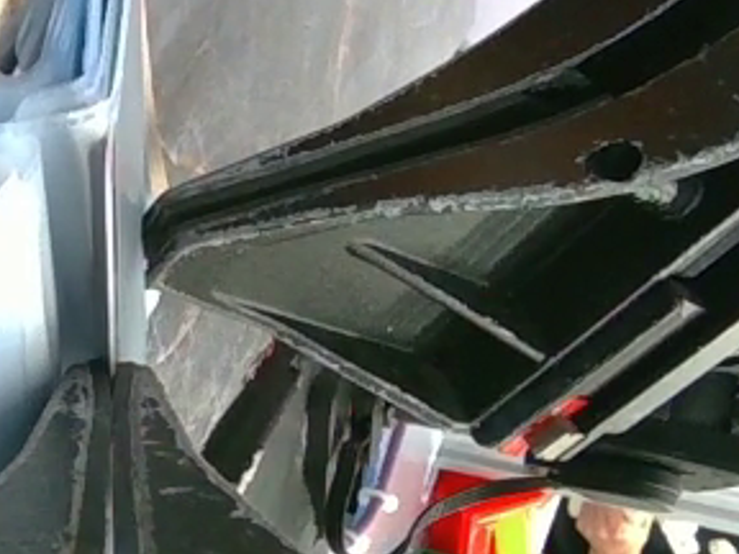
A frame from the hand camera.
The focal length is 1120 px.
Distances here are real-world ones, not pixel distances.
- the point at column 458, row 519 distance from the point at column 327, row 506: 45.3 centimetres
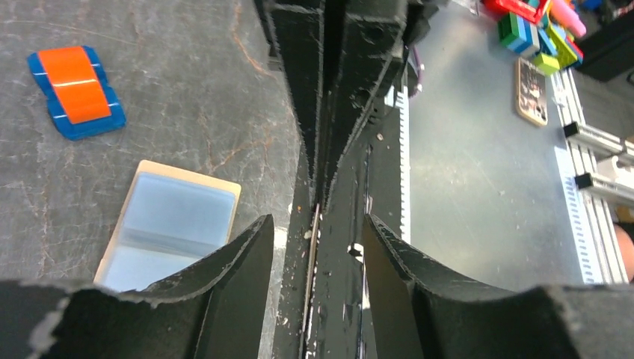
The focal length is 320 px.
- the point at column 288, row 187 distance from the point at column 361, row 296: 15.1 centimetres
